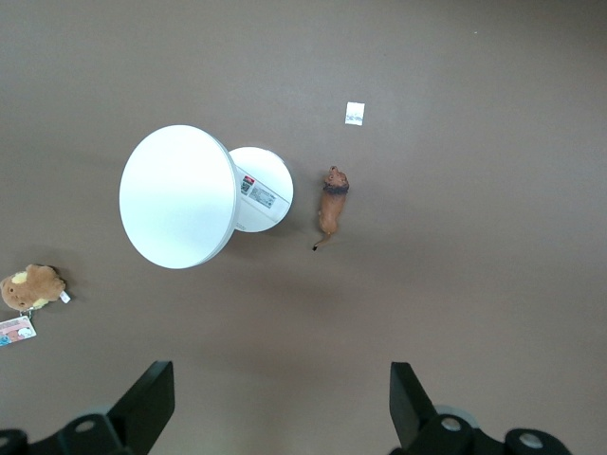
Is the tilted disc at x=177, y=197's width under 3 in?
No

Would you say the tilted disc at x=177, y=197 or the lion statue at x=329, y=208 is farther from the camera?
lion statue

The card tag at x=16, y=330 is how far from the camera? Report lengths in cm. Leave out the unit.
58.1

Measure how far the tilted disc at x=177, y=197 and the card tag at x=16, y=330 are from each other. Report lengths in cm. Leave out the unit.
49.8

